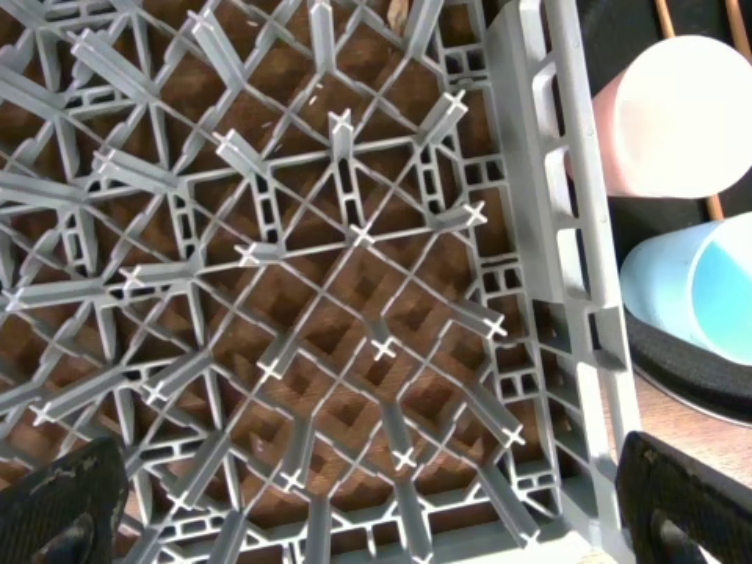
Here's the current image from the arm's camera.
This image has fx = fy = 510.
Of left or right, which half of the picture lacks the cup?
Left
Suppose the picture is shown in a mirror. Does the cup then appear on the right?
No
